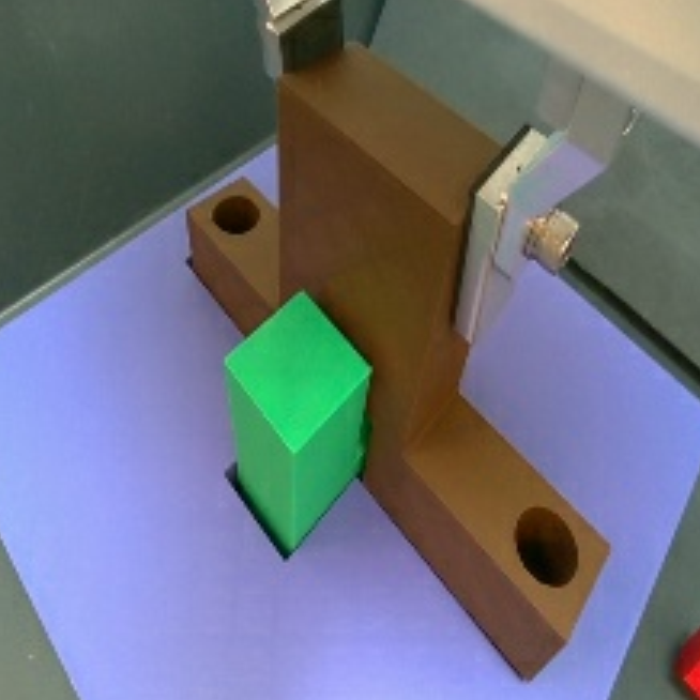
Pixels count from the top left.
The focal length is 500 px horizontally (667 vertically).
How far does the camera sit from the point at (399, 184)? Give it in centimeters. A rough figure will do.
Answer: About 11 cm from the camera.
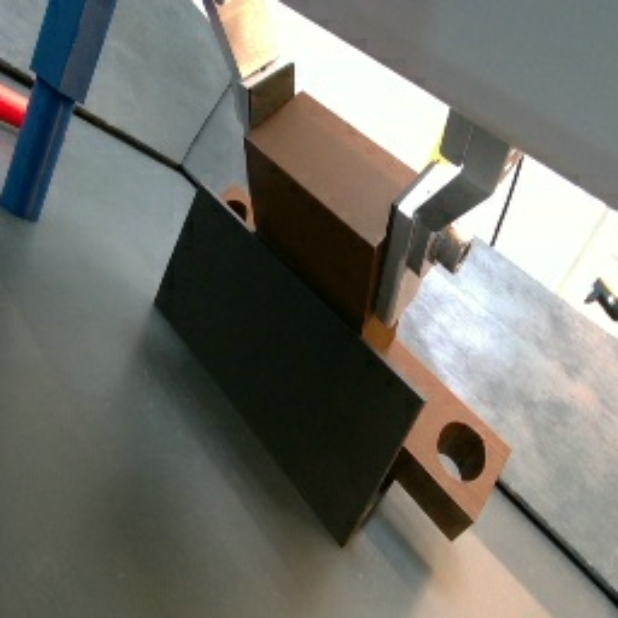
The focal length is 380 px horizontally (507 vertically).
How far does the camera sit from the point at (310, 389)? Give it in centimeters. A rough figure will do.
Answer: About 14 cm from the camera.
